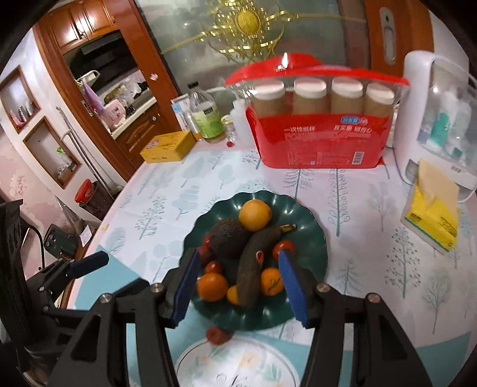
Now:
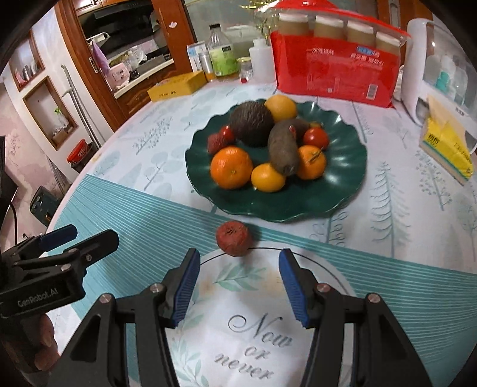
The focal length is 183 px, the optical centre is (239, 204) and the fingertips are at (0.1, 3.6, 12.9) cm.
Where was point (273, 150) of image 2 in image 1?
[241, 278]
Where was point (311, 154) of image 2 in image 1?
[271, 283]
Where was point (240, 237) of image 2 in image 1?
[220, 335]
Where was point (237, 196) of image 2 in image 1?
[218, 307]
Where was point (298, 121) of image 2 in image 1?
[271, 229]
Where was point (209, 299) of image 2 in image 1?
[205, 365]
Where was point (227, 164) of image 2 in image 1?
[208, 289]
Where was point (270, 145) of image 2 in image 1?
[240, 271]
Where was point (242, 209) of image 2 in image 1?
[221, 318]
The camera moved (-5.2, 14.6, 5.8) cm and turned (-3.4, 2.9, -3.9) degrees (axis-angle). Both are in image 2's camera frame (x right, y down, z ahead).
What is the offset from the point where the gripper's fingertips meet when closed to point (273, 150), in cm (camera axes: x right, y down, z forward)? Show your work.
Same point in image 1: (241, 278)
Lens distortion: too large to triangulate
Depth ~ 16.5 cm
Right of the camera ~ 3.2 cm
Down from the camera ~ -5.1 cm
Offset = (right, down, depth) - fingertips = (3.2, -5.1, 16.5) - (0.1, 3.6, 12.9) = (3.1, -8.7, 3.6) cm
If I closed now, would that point be between the fingertips? no
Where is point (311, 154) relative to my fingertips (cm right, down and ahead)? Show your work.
Same point in image 1: (271, 283)
Lens distortion: too large to triangulate
Depth ~ 17.7 cm
Right of the camera ~ 7.7 cm
Down from the camera ~ -5.4 cm
Offset = (right, down, depth) - fingertips = (7.7, -5.4, 17.7) - (0.1, 3.6, 12.9) = (7.6, -9.0, 4.8) cm
If I closed now, would that point be between the fingertips? no
